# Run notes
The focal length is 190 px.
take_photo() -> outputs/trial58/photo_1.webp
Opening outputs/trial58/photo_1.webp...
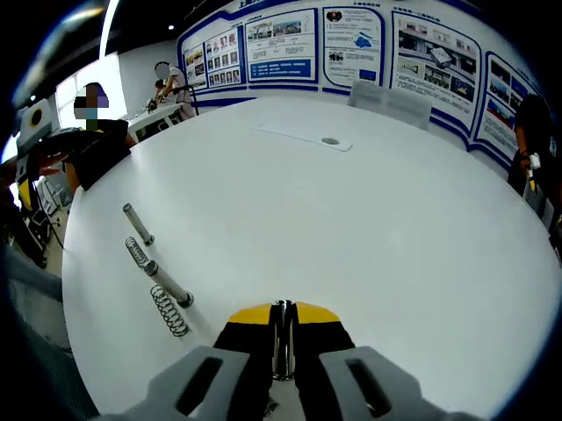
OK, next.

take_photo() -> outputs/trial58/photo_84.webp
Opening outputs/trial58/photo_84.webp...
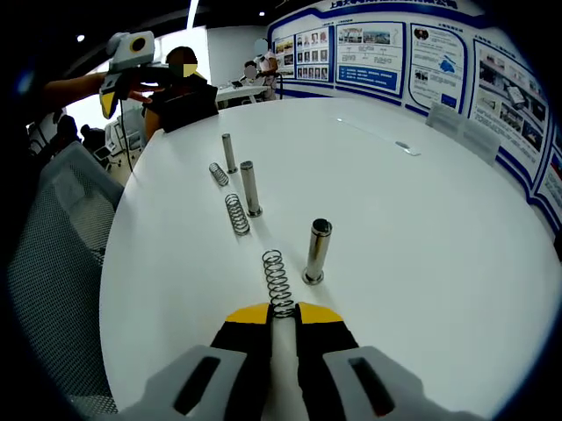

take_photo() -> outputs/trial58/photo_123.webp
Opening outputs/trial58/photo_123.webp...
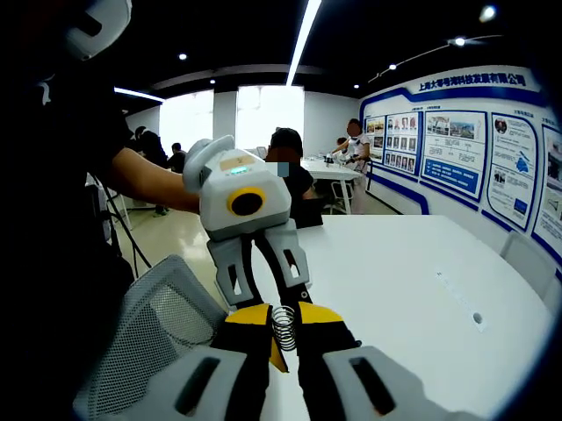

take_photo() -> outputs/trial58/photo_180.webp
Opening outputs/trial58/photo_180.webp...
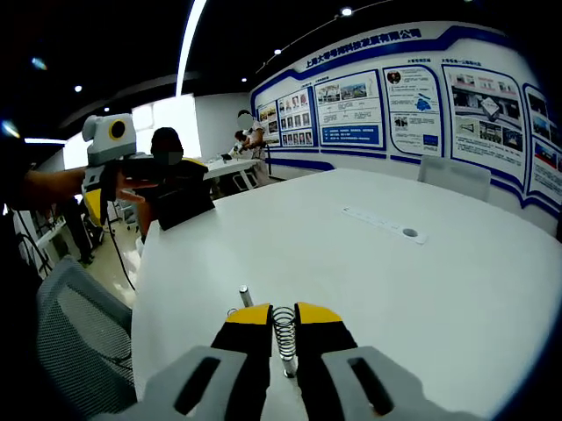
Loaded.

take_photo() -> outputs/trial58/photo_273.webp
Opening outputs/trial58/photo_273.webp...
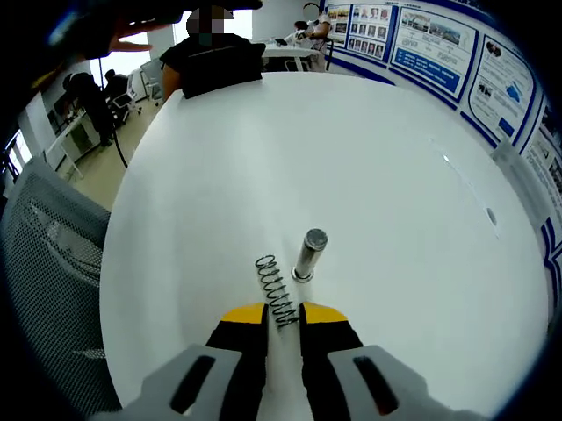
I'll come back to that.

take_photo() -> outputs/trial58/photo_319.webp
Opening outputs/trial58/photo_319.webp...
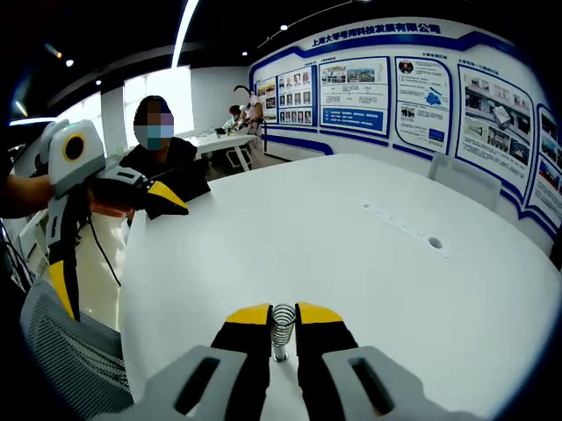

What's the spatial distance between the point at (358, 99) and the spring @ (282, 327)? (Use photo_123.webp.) 547.7 cm
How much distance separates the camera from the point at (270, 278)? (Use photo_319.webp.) 27.1 cm
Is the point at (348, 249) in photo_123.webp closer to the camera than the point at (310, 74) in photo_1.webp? yes
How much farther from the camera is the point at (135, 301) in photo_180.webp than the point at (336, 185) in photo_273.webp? 5.7 cm
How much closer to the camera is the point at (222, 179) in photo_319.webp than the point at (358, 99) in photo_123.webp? 332.4 cm
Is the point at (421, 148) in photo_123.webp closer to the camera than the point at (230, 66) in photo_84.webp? yes
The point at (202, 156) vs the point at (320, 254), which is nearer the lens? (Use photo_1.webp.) the point at (320, 254)
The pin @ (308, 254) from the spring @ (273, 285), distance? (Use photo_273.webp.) 5.2 cm
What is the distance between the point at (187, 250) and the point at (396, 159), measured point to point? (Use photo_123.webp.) 362.7 cm
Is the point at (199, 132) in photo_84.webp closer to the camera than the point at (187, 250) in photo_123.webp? yes
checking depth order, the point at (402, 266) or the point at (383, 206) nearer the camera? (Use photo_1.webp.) the point at (402, 266)
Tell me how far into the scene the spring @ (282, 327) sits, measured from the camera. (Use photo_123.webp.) 10.9 cm
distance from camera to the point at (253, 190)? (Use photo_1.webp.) 25.0 cm
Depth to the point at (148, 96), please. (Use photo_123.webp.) 298.4 cm
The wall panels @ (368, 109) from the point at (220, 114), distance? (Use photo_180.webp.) 372.5 cm
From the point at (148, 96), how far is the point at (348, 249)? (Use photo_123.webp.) 547.4 cm
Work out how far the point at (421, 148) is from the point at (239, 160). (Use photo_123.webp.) 311.2 cm
